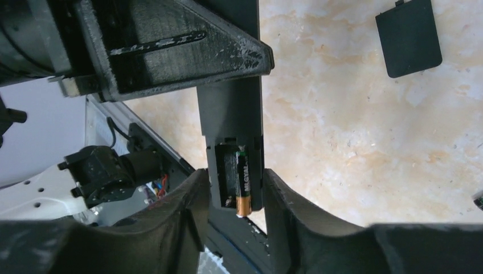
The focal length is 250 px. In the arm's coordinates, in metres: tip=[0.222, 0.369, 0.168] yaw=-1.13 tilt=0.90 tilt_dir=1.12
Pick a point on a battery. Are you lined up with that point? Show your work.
Battery: pixel (244, 198)
Where the gripper would land if lowered vertically: (243, 169)
Gap right in the picture ≈ 0.001 m
Gap up in the picture ≈ -0.019 m
Picture right, in the arm's axes = (cos(yaw), sin(yaw)) = (cos(-1.13), sin(-1.13)) = (0.427, -0.904)
Picture up, in the arm's axes = (-sin(yaw), cos(yaw)) = (0.904, 0.427)
Move = gap right × picture right + gap up × picture up = 0.001 × (0.427, -0.904) + (-0.019) × (0.904, 0.427) = (-0.017, -0.009) m
Target = tip + move = (0.222, 0.369) + (-0.017, -0.009) = (0.205, 0.360) m
Length of the move = √((-0.017)² + (-0.009)²) = 0.019 m
Lined up (within 0.02 m)? 0.019 < 0.02, so yes
